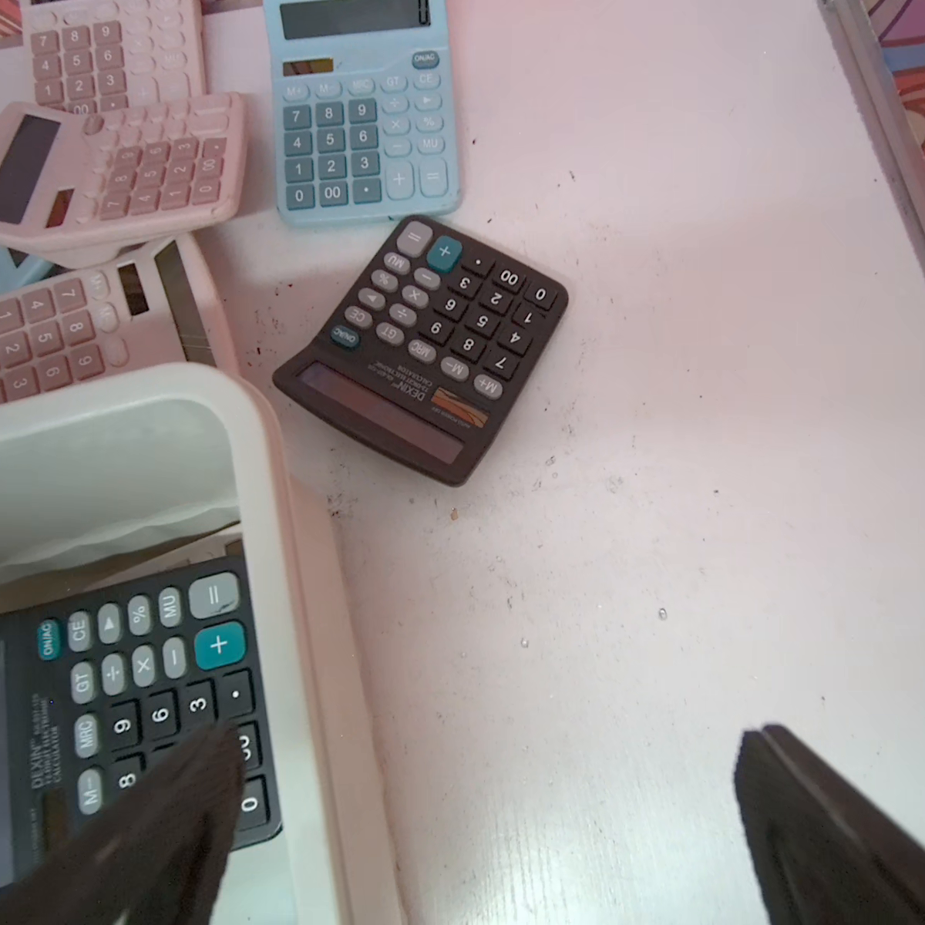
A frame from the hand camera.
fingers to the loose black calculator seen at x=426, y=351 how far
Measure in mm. approximately 234 mm
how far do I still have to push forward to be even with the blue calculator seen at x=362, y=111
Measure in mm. approximately 334 mm
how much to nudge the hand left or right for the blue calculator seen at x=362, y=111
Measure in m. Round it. 0.09 m to the left
